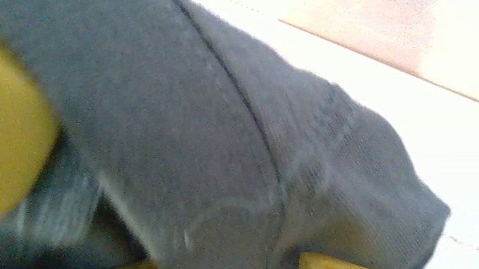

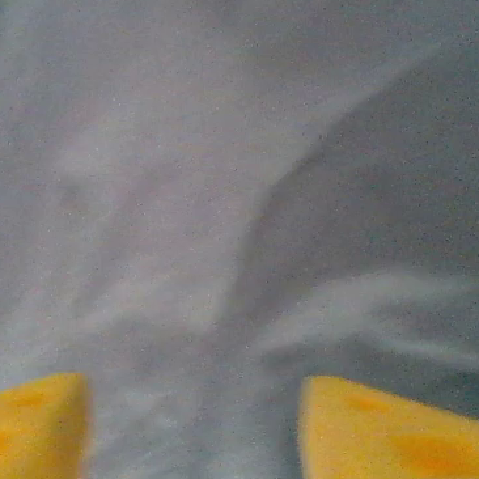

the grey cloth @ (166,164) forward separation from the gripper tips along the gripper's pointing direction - 10 cm
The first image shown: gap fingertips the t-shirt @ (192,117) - 5 cm
